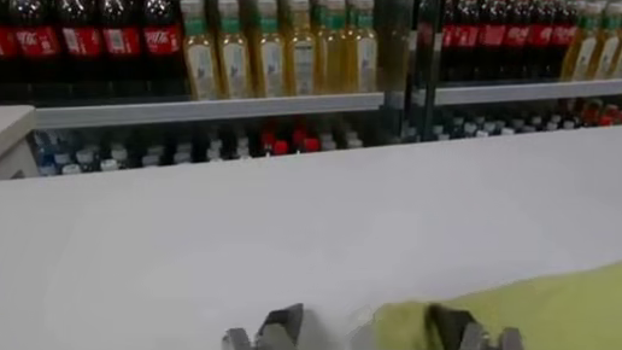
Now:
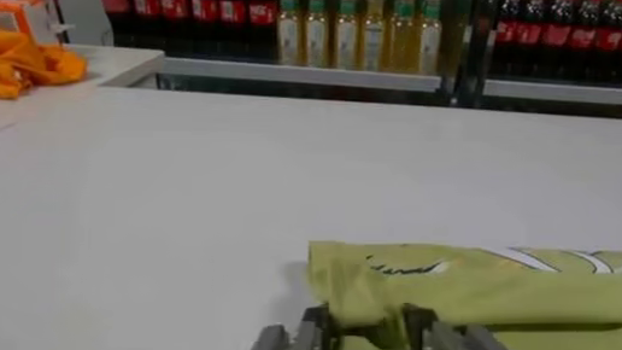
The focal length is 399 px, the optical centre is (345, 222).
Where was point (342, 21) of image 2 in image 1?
[265, 40]
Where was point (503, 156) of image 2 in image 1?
[566, 205]
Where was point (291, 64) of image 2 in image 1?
[207, 98]
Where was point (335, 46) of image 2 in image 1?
[260, 71]
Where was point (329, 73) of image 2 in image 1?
[256, 102]
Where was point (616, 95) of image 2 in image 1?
[553, 90]
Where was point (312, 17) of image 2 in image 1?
[228, 39]
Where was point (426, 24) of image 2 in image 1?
[360, 36]
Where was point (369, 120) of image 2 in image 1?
[371, 177]
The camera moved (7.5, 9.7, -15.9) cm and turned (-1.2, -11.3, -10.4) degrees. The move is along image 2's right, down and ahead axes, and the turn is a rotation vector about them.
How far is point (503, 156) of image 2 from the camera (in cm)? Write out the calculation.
Match in image 1: (566, 205)
Lens distortion: small
Without the rotation = (566, 205) rotated by (1.2, 11.3, 10.4) degrees = (683, 247)
Disparity in x = 683 - 503 = 180 px
Pixels from centre = 683 - 345 = 338 px
Depth = (focal length × move right - pixels from centre × move ahead) / disparity = (399 × 7.5 - 338 × (-15.9)) / 180 = (2992.5 - (-5374.2)) / 180 = 8366.7 / 180 = 46.5 cm
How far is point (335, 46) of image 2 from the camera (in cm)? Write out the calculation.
Match in image 1: (260, 71)
Lens distortion: small
Without the rotation = (260, 71) rotated by (1.2, 11.3, 10.4) degrees = (368, 58)
Disparity in x = 368 - 335 = 33 px
Pixels from centre = 368 - 345 = 23 px
Depth = (focal length × move right - pixels from centre × move ahead) / disparity = (399 × 7.5 - 23 × (-15.9)) / 33 = (2992.5 - (-365.7)) / 33 = 3358.2 / 33 = 101.8 cm
